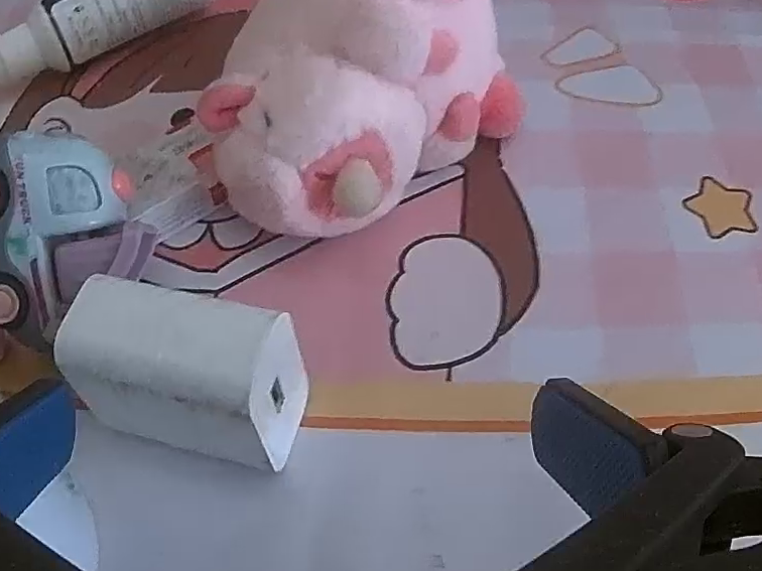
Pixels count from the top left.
Operator: Bucketing x into two bins where bin 0 is the left half, which does the small white box at pixel (209, 376) fall in, column 0 or column 1?
A) column 1 B) column 0
Robot: B) column 0
Operator: Would lifting the small white box at pixel (209, 376) straight up in the picture leave it on the right side of the image?
A) no B) yes
Robot: A) no
